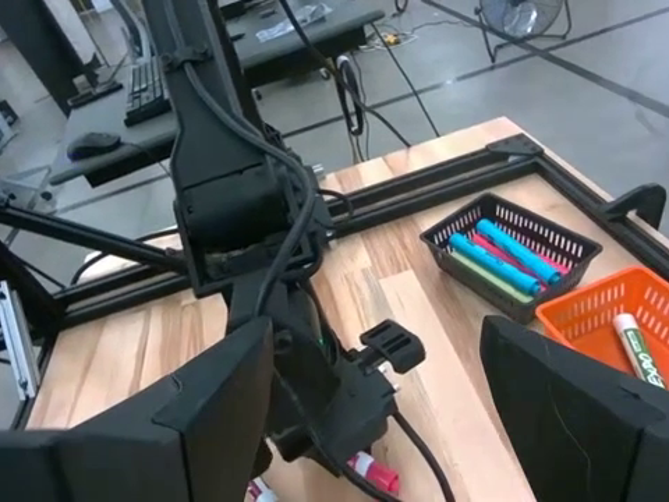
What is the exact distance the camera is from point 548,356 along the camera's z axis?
0.081m

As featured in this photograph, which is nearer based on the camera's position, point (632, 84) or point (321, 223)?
point (321, 223)

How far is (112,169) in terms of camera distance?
93.1cm

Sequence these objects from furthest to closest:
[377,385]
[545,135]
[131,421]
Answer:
[545,135]
[377,385]
[131,421]

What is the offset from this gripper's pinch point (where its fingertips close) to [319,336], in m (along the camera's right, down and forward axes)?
(-0.019, 0.031, 0.154)

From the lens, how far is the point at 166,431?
2.25 inches

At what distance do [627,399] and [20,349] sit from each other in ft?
2.193

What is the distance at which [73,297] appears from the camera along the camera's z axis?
26.16 inches

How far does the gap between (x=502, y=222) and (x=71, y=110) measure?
3.940 ft

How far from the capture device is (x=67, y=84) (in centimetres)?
375.0

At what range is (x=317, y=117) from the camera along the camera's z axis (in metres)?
2.969

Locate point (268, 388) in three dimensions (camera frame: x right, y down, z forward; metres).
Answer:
(-0.015, 0.030, 0.099)

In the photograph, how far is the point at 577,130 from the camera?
219.9 cm

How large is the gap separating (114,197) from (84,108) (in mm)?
1773

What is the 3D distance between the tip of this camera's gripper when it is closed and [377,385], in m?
0.219

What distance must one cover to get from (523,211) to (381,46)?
11.866 feet

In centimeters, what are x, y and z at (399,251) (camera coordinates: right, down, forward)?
(8.4, 0.1, 59.0)

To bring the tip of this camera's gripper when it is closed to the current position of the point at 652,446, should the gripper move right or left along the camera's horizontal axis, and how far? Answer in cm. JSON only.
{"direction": "right", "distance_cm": 3.0}

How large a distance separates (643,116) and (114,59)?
4883 mm

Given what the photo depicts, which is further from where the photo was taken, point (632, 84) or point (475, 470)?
point (632, 84)

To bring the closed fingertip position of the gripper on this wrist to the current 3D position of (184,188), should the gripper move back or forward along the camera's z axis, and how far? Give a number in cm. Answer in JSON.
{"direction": "forward", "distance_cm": 16.9}

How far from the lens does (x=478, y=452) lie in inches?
14.96

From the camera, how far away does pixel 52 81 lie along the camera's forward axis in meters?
3.688

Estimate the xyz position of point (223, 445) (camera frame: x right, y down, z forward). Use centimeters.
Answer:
(-1.8, 3.1, 7.3)

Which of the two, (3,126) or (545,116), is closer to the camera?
(545,116)

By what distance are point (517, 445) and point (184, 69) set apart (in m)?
0.284

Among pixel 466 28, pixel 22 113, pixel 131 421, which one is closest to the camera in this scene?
pixel 131 421
